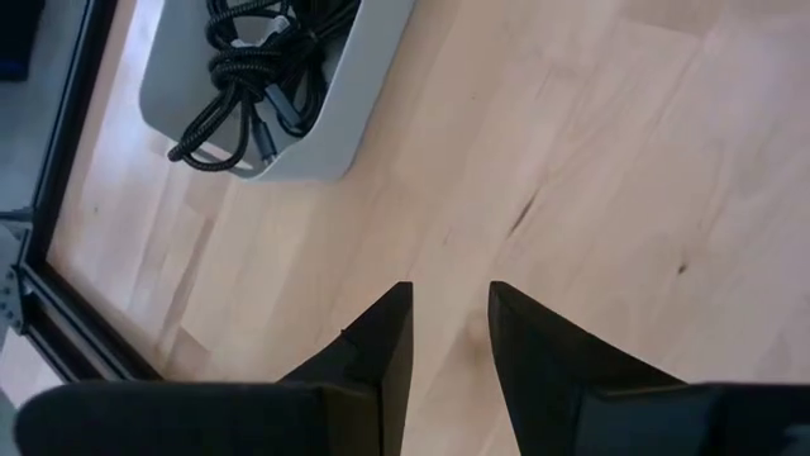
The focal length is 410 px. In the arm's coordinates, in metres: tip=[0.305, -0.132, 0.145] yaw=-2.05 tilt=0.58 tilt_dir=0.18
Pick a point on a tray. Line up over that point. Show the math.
Tray: at (343, 141)
Going straight down, the gripper lands at: (520, 285)
Error right in the picture ≈ -0.108 m
Error up in the picture ≈ 0.096 m
Picture right, in the arm's axes = (cos(yaw), sin(yaw)) = (cos(-2.05), sin(-2.05)) = (-0.461, -0.887)
Picture up, in the arm's axes = (-sin(yaw), cos(yaw)) = (0.887, -0.461)
Move = error right * picture right + error up * picture up = -0.108 * (-0.461, -0.887) + 0.096 * (0.887, -0.461) = (0.135, 0.052) m
Target = tip + move = (0.305, -0.132) + (0.135, 0.052) = (0.440, -0.080) m
Distance to move = sqrt(0.135^2 + 0.052^2) = 0.145 m
Lined up before the move (within 0.02 m)? 0.145 >= 0.02, so no
